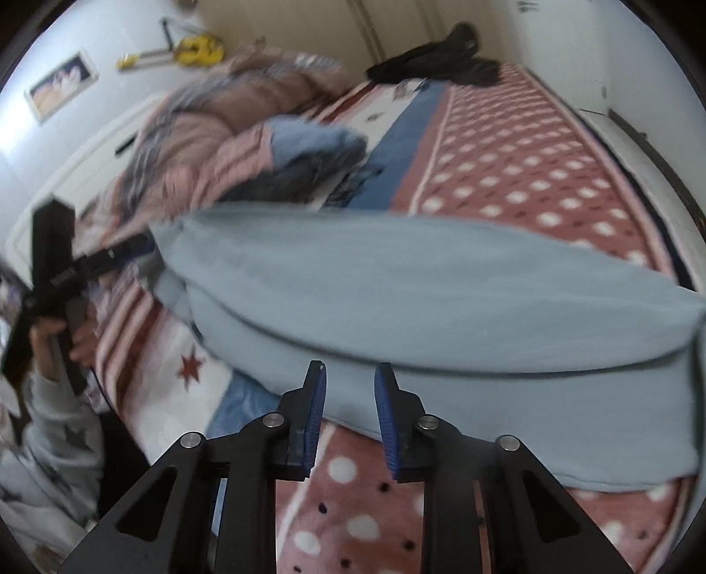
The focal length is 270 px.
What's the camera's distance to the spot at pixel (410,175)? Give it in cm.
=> 31.0 centimetres.
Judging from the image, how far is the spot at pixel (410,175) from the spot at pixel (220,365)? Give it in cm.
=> 30.7 centimetres.
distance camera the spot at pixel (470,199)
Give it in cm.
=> 24.1 centimetres.
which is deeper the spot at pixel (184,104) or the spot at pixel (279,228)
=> The spot at pixel (184,104).
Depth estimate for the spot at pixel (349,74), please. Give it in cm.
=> 80.8 centimetres.
